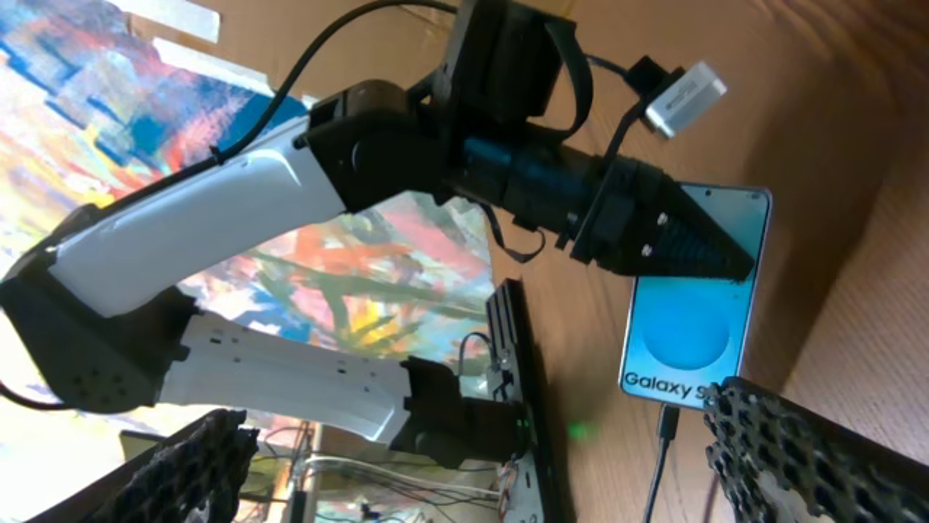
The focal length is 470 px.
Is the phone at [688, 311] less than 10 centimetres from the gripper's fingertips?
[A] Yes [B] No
[B] No

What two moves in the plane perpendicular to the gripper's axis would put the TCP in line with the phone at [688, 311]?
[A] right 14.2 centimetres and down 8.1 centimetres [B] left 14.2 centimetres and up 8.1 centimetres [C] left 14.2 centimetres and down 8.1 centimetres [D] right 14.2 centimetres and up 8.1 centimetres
[A] right 14.2 centimetres and down 8.1 centimetres

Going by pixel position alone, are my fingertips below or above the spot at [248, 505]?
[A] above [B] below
[A] above

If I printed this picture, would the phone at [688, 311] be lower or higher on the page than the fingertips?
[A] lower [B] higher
[B] higher

